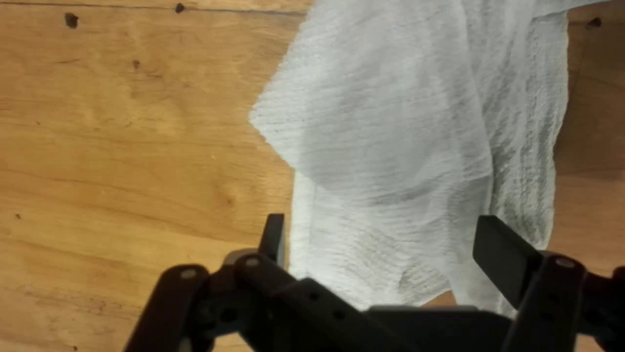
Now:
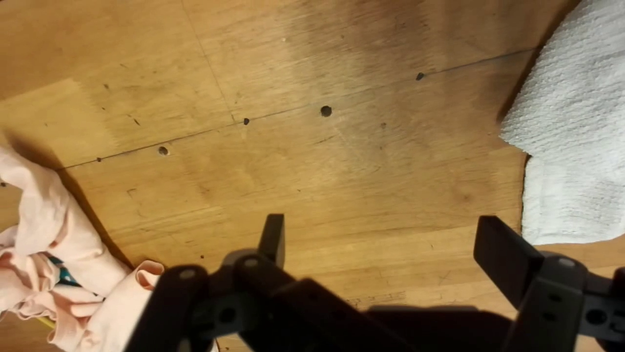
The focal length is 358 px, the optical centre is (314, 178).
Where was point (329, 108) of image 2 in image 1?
[74, 18]
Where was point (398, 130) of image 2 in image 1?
[153, 77]
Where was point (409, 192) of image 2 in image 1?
[164, 171]
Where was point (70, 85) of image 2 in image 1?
out of view
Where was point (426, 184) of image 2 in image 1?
[184, 165]
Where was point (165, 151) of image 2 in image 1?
out of view
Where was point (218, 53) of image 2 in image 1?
out of view
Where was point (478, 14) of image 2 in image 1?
out of view
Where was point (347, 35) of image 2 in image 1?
out of view
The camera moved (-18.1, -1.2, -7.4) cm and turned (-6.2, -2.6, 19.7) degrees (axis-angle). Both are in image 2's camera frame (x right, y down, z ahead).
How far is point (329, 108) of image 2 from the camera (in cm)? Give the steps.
In image 1: (74, 18)
Lens distortion: small
With the camera's turn undone = (74, 18) rotated by (6.2, 2.6, -19.7) degrees = (41, 67)
Shift in x = 41 − 329 = -288 px
Pixels from centre = 41 − 314 = -273 px
Depth = (focal length × move right − pixels from centre × move ahead) / shift = (358 × (-18.1) − (-273) × (-7.4)) / (-288) = (-6479.8 − 2020.2) / (-288) = -8500 / (-288) = 29.5 cm
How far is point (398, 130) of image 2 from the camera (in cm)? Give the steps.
In image 1: (153, 77)
Lens distortion: small
With the camera's turn undone = (153, 77) rotated by (6.2, 2.6, -19.7) degrees = (137, 96)
Shift in x = 137 − 398 = -261 px
Pixels from centre = 137 − 314 = -177 px
Depth = (focal length × move right − pixels from centre × move ahead) / shift = (358 × (-18.1) − (-177) × (-7.4)) / (-261) = (-6479.8 − 1309.8) / (-261) = -7789.6 / (-261) = 29.8 cm
